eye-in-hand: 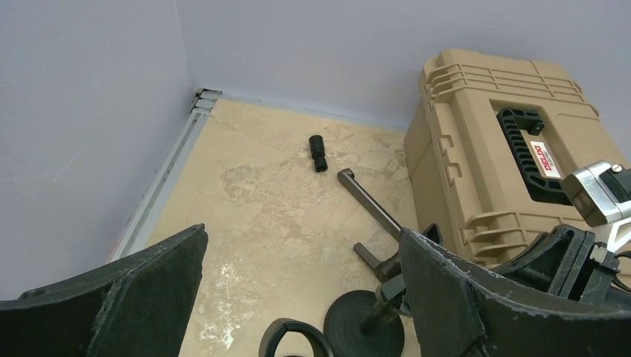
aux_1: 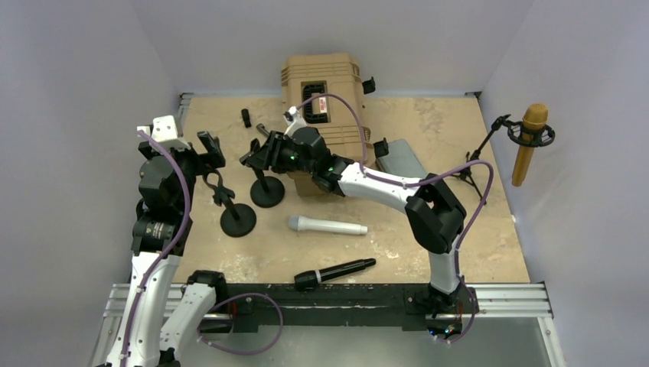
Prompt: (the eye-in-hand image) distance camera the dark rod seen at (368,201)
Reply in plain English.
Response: In camera coordinates, the dark rod seen at (368,201) has a depth of 21.5 inches.

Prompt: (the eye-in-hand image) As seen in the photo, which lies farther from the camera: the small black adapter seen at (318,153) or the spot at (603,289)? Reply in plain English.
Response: Of the small black adapter seen at (318,153) and the spot at (603,289), the camera is farther from the small black adapter seen at (318,153).

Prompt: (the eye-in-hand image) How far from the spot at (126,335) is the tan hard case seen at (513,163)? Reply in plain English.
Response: Measured in 3D, the distance from the tan hard case seen at (513,163) to the spot at (126,335) is 15.4 inches.

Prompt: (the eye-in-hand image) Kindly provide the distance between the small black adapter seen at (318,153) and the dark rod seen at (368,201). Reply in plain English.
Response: The distance from the small black adapter seen at (318,153) to the dark rod seen at (368,201) is 5.1 inches.

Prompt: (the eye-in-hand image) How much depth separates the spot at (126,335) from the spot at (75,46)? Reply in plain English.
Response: The distance from the camera to the spot at (75,46) exceeds that to the spot at (126,335) by 11.2 inches.

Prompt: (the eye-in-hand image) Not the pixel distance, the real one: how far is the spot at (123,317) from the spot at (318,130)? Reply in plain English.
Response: The straight-line distance between the spot at (123,317) and the spot at (318,130) is 23.4 inches.

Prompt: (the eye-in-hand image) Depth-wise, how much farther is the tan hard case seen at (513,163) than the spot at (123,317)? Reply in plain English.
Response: The depth of the tan hard case seen at (513,163) exceeds that of the spot at (123,317) by 10.9 inches.

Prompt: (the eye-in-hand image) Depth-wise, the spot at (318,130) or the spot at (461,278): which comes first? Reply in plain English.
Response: Between the spot at (318,130) and the spot at (461,278), the one more in the foreground is the spot at (461,278).

